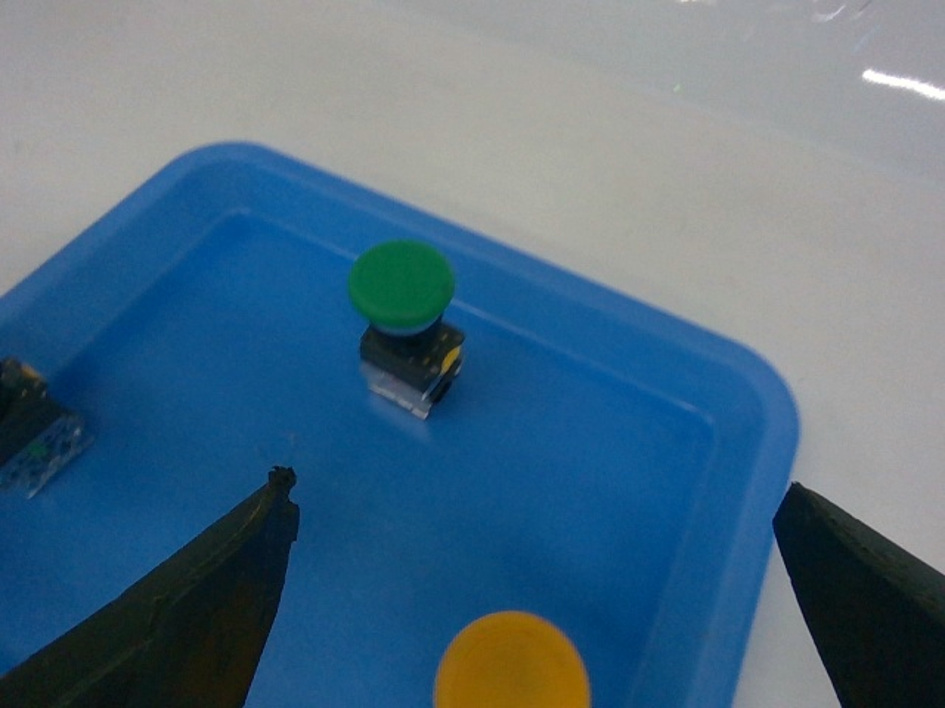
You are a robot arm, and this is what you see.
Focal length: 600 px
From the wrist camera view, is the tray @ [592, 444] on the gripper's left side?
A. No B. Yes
A.
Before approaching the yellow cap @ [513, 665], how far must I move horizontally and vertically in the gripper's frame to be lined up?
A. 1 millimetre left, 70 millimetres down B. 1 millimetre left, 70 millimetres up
A.
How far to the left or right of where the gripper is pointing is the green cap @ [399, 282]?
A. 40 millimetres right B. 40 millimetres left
B.
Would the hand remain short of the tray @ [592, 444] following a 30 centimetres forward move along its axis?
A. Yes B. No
B.
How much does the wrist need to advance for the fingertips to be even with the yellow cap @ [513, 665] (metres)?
0.014 metres.
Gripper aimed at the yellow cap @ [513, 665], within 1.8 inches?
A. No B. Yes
A.
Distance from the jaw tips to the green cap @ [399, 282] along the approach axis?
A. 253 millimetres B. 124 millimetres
B.
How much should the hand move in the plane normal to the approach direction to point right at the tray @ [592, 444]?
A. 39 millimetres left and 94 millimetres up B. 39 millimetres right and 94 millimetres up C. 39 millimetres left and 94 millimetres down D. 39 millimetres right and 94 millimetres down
D.
